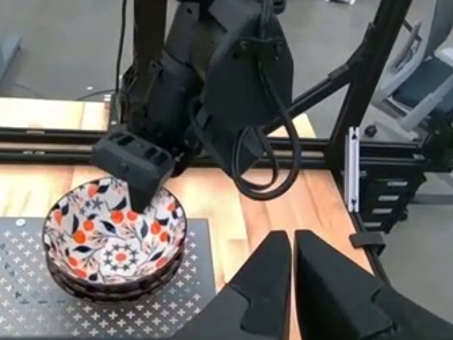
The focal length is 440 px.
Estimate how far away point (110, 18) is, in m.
2.966
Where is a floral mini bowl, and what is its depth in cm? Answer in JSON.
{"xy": [112, 247], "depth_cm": 42.7}
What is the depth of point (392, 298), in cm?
7.0
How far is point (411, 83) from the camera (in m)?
1.974
